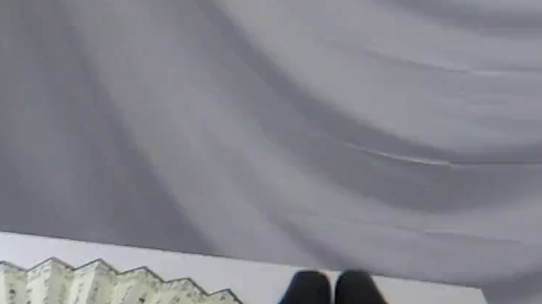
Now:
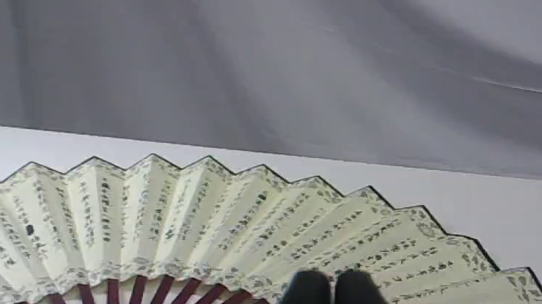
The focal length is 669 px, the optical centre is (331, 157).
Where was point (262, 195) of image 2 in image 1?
[141, 298]
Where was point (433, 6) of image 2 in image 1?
[310, 82]
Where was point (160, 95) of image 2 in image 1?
[56, 146]
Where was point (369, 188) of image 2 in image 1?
[227, 291]
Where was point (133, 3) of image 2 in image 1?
[33, 63]
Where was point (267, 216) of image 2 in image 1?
out of view
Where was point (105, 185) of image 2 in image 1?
[12, 291]
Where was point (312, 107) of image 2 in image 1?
[199, 162]
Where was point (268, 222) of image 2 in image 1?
out of view
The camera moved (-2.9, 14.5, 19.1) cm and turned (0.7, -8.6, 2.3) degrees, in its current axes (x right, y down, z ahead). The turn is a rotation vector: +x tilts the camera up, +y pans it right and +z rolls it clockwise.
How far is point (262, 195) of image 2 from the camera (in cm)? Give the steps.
In image 1: (141, 298)
Lens distortion: small
With the camera's turn undone = (141, 298) rotated by (-0.7, 8.6, -2.3) degrees = (251, 308)
Parallax in y = 308 − 195 = 113 px
Pixels from centre = 308 − 157 = 151 px
Depth = (focal length × move down − pixels from centre × move ahead) ÷ parallax = (669 × 14.5 − 151 × 19.1) ÷ 113 = (9700.5 − 2884.1) ÷ 113 = 6816.4 ÷ 113 = 60.3 cm
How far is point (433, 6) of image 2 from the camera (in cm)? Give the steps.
In image 1: (310, 82)
Lens distortion: small
With the camera's turn undone = (310, 82) rotated by (-0.7, 8.6, -2.3) degrees = (408, 89)
Parallax in y = 89 − 6 = 83 px
Pixels from centre = 89 − 157 = -68 px
Depth = (focal length × move down − pixels from centre × move ahead) ÷ parallax = (669 × 14.5 − (-68) × 19.1) ÷ 83 = (9700.5 − (-1298.8)) ÷ 83 = 10999.3 ÷ 83 = 132.5 cm
